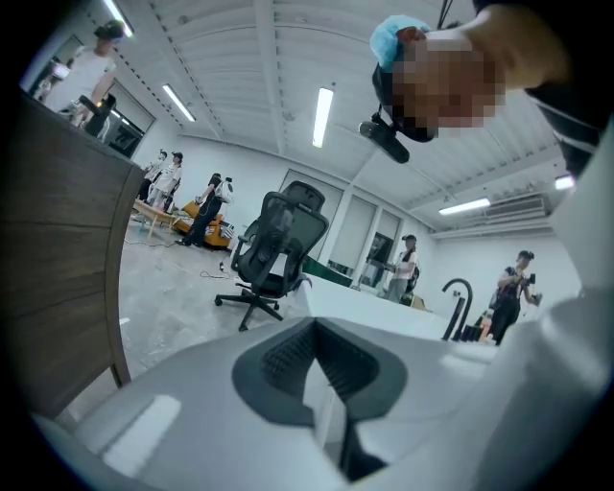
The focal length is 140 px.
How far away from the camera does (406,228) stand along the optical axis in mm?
3485

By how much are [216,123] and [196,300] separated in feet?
12.823

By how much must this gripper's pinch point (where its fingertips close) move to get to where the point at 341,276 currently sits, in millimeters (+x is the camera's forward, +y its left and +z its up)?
(2552, -574, -544)

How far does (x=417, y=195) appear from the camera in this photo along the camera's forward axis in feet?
9.247

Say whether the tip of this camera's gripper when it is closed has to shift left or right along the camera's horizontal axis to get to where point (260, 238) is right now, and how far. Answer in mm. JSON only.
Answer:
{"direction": "left", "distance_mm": 346}

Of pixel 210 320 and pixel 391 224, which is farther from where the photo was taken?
pixel 391 224

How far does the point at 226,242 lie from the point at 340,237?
2.592m

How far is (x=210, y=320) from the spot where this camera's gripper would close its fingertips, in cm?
108.6

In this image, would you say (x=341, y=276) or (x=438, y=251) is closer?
(x=341, y=276)

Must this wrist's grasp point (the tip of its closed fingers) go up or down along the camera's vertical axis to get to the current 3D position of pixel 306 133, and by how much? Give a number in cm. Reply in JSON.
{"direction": "up", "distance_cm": 220.9}

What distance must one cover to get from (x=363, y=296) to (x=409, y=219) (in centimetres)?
359.5

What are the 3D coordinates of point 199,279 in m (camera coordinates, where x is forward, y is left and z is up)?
(1.263, 1.151, -0.357)

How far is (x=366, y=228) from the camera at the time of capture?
3537 mm

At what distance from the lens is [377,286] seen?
3535 mm

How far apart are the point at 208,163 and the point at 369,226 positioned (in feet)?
14.879

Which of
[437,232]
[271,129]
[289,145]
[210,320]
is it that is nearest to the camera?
[210,320]

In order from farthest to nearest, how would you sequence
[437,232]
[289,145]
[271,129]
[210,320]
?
1. [437,232]
2. [289,145]
3. [271,129]
4. [210,320]

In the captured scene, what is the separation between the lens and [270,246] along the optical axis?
3.216 ft

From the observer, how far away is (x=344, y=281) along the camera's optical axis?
269.4 cm

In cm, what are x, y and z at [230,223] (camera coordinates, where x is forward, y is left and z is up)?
(309.5, 184.6, 49.4)

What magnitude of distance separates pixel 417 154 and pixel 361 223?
6.573 feet

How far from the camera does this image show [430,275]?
3.425 metres

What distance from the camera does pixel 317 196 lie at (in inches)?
38.58

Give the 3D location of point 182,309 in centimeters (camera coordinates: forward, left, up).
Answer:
(75.1, 87.2, -44.0)

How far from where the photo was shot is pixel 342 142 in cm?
231.9

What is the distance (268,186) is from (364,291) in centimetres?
350.0

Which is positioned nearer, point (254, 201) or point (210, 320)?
point (210, 320)
